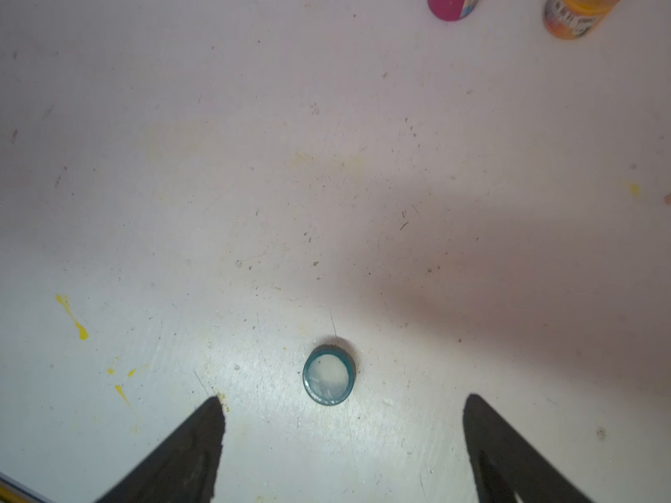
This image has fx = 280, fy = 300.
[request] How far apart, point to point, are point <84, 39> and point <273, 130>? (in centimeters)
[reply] 17.6
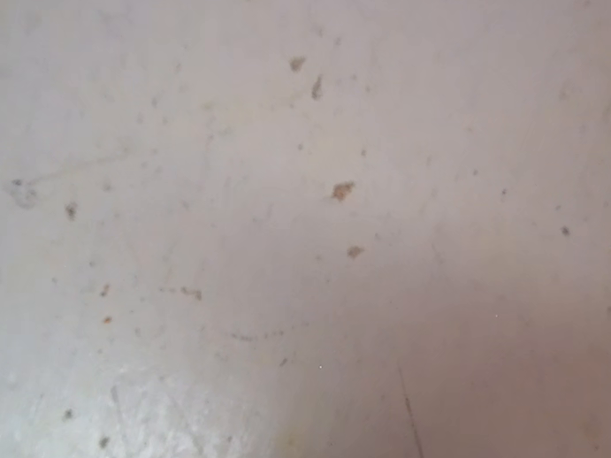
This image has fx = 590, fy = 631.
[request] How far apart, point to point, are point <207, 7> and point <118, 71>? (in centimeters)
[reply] 1.7
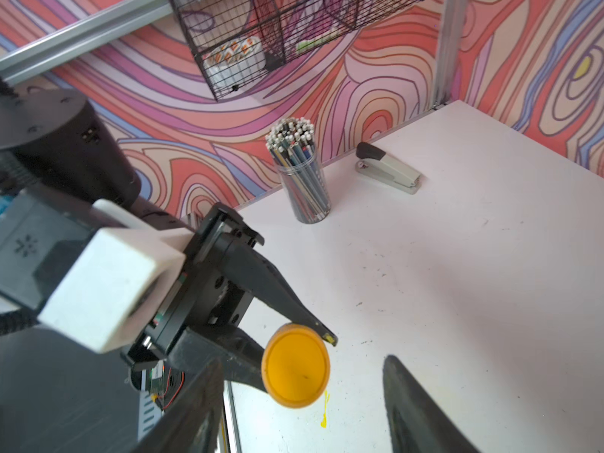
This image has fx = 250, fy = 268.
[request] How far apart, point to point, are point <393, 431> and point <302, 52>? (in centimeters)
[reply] 44.4
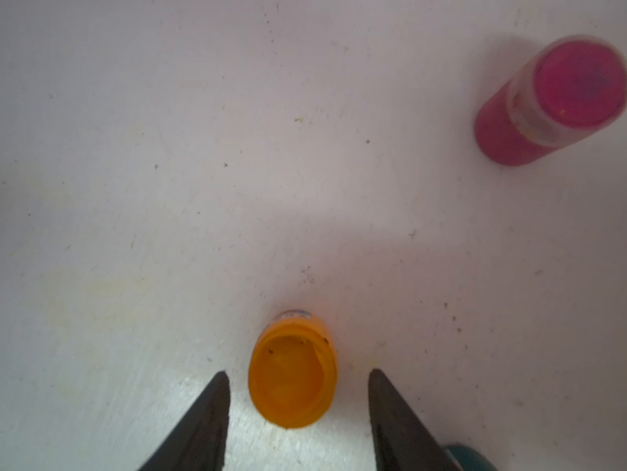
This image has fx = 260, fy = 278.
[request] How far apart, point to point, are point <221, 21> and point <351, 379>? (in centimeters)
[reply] 18.0
